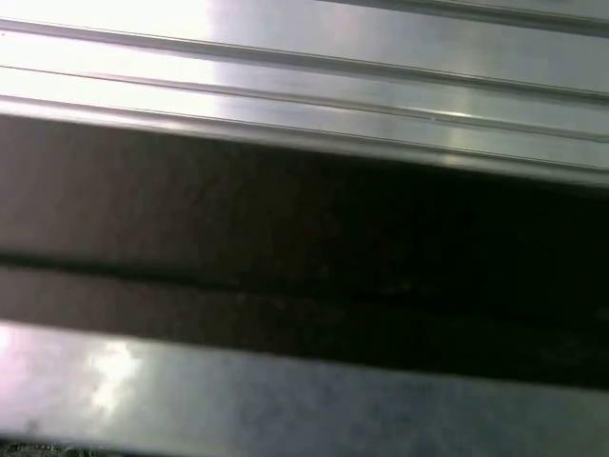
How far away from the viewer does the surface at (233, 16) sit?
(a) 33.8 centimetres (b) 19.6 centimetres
b
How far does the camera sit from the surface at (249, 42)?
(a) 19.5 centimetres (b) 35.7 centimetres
a
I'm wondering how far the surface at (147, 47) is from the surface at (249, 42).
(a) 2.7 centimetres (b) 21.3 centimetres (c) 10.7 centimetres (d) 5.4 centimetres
d
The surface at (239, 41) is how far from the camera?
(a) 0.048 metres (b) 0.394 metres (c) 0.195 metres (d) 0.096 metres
c
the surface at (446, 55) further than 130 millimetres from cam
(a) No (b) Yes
b
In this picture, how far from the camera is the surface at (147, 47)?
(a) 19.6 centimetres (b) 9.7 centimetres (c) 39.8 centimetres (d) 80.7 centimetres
a
